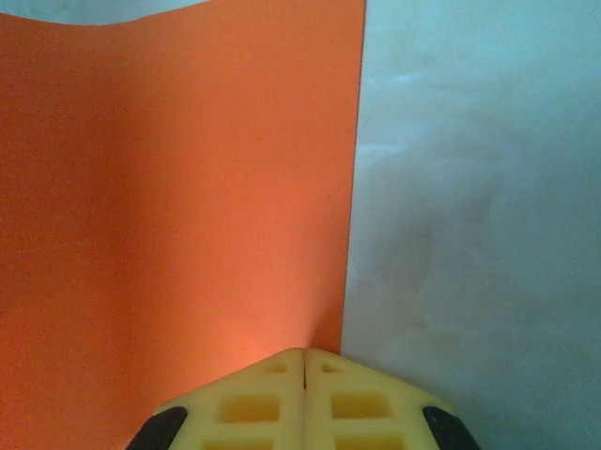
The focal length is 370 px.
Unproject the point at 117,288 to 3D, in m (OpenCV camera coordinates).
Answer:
(-0.062, 0.020, 0.125)

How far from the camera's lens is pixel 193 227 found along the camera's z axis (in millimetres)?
111

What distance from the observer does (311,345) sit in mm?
93

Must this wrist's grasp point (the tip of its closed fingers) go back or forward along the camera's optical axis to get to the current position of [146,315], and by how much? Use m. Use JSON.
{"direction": "forward", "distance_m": 0.032}

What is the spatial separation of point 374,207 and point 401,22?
3.4 centimetres

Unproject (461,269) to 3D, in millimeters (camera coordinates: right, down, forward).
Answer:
(30, 7, 68)

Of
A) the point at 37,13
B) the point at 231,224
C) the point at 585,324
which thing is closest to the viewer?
the point at 585,324

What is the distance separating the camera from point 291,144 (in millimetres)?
85

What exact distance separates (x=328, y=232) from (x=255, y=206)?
0.02m

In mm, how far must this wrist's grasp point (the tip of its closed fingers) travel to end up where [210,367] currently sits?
37

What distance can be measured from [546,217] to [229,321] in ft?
0.28

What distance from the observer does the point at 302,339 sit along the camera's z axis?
0.309 feet

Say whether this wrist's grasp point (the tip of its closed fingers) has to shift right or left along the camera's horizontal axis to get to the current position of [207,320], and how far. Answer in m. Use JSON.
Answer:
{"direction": "left", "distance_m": 0.029}

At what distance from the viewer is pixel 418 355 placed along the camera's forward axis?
0.250 feet

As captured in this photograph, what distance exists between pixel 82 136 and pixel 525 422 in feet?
0.44

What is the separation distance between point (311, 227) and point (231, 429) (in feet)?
0.15

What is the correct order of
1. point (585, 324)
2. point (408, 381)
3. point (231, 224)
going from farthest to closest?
1. point (231, 224)
2. point (408, 381)
3. point (585, 324)

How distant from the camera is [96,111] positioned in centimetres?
11.6

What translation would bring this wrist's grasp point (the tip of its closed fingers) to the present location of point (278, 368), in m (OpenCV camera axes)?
(-0.006, -0.005, -0.012)

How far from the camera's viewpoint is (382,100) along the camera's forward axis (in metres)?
0.07

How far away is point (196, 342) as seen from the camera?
117 mm

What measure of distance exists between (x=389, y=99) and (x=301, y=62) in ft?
0.07

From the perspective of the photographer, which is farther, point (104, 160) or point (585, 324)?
point (104, 160)

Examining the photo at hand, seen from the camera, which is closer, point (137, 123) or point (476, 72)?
point (476, 72)

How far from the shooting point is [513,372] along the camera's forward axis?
0.07 meters

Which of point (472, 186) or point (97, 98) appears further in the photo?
point (97, 98)

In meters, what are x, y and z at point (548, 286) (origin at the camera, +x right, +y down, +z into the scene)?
(0.041, 0.009, 0.060)
